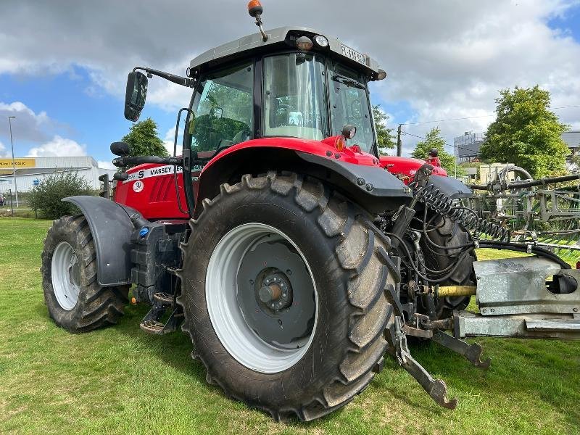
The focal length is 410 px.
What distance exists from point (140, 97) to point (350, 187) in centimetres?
229

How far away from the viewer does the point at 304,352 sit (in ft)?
8.55

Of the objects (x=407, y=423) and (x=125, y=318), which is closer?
(x=407, y=423)

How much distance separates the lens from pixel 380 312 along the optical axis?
2418 millimetres

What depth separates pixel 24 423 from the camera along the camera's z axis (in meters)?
2.69

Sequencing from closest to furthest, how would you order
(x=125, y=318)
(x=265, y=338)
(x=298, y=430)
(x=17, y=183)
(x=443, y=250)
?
(x=298, y=430), (x=265, y=338), (x=443, y=250), (x=125, y=318), (x=17, y=183)

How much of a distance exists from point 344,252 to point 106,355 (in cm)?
260

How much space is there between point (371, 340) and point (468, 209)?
188cm

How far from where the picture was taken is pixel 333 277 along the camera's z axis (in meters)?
2.41

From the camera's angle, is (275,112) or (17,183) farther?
(17,183)

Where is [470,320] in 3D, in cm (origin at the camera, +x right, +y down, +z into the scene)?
(119, 68, 273)

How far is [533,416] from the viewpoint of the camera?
2.72 m

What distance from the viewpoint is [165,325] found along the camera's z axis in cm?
349

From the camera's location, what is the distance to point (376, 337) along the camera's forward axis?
7.82 feet

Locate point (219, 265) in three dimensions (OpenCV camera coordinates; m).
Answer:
(-0.53, 0.36, 3.12)

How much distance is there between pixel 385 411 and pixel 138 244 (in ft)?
8.58

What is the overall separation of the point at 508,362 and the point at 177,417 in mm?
2794

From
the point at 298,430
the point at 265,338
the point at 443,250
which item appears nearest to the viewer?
the point at 298,430

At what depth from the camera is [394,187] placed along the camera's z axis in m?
2.59

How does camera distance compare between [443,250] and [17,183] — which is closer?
[443,250]

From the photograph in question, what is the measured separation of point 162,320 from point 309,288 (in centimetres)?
243

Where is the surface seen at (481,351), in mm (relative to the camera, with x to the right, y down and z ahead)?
(1295, 911, 2811)

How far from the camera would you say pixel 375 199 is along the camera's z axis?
2604 mm
